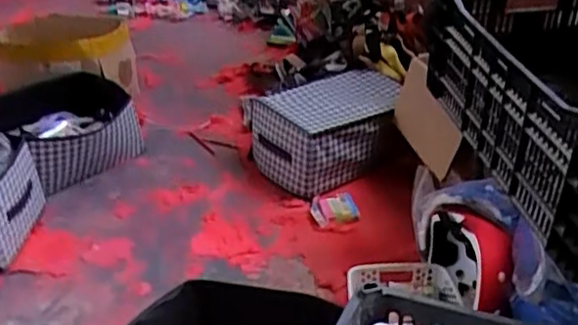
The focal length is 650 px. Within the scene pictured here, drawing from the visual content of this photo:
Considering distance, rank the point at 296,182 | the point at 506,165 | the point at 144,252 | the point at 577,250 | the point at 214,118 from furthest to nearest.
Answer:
the point at 214,118, the point at 296,182, the point at 144,252, the point at 506,165, the point at 577,250

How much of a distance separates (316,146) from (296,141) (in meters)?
0.057

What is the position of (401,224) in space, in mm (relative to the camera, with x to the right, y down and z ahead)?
(249, 137, 1436)

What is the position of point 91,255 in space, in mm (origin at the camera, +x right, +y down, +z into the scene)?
(-446, 209, 1477)

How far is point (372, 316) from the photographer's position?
875 millimetres

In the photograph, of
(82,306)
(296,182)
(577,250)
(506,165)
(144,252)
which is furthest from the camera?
(296,182)

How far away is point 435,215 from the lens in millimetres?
1228

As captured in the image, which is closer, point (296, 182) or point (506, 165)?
point (506, 165)

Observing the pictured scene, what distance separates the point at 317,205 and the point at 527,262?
0.615 metres

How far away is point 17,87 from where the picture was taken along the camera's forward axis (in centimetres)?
236.4

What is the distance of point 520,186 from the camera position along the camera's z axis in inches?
39.55

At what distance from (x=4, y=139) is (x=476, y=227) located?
3.895ft

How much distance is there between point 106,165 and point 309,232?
69.3 centimetres

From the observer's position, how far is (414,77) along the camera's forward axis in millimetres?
1408

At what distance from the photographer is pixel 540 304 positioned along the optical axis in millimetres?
996

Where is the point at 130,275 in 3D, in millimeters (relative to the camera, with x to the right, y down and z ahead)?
(-349, 249, 1438)

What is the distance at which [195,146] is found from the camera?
2.034 metres

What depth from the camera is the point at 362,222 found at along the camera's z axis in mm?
1491

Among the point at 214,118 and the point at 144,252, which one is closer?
the point at 144,252

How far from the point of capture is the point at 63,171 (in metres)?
1.778

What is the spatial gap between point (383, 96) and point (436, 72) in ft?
1.425

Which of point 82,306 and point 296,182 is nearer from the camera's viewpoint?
point 82,306

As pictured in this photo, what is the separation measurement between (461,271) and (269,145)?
612mm
